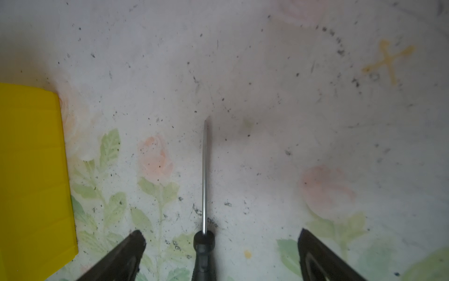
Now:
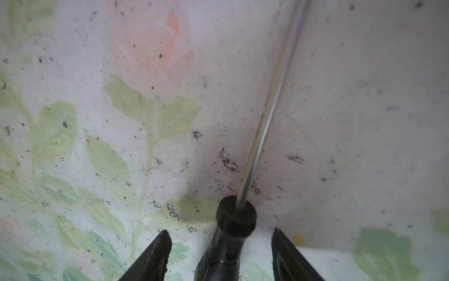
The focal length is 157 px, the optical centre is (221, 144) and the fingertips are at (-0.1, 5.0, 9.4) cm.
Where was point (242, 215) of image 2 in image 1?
[204, 238]
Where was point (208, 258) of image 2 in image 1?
[194, 272]
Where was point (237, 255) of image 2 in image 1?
[210, 268]
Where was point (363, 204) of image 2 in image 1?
[270, 224]
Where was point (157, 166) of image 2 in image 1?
[164, 218]
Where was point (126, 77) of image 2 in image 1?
[146, 177]
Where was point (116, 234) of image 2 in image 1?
[147, 267]
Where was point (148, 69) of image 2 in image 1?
[155, 172]
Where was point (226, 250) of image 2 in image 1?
[200, 263]
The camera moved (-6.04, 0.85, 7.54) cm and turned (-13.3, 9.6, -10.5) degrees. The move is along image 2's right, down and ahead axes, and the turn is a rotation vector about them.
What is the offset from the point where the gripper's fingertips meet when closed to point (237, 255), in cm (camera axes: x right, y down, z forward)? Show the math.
Match in image 1: (210, 268)
Lens distortion: small
Without the rotation = (210, 268) rotated by (13.3, -9.6, 10.5) degrees = (169, 215)
Shift in x = 169 - 237 = -68 px
Pixels from centre = 169 - 221 = -52 px
Depth = (focal length * move right - pixels from centre * move ahead) / shift = (157 * (-6.04) - (-52) * 7.54) / (-68) = (-948.28 - (-392.08)) / (-68) = -556.2 / (-68) = 8.2 cm
Right of the camera: about 0.9 cm
Down from the camera: about 5.4 cm
Offset = (right, down, depth) - fingertips = (0.9, 5.4, 8.2) - (-0.1, 5.0, 9.4) = (1.0, 0.4, -1.2) cm
Would the fingertips close on that exact spot? yes
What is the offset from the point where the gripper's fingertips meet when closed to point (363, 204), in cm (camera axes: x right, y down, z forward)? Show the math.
Match in image 1: (270, 224)
Lens distortion: small
Without the rotation = (270, 224) rotated by (13.3, -9.6, 10.5) degrees = (229, 185)
Shift in x = 229 - 363 = -134 px
Pixels from centre = 229 - 221 = 8 px
Depth = (focal length * move right - pixels from centre * move ahead) / shift = (157 * (-6.04) - 8 * 7.54) / (-134) = (-948.28 - 60.32) / (-134) = -1008.6 / (-134) = 7.5 cm
Right of the camera: about 6.8 cm
Down from the camera: about 2.6 cm
Offset = (right, down, depth) - fingertips = (6.8, 2.6, 7.5) - (-0.1, 5.0, 9.4) = (6.9, -2.4, -1.9) cm
Would the fingertips close on that exact spot? no
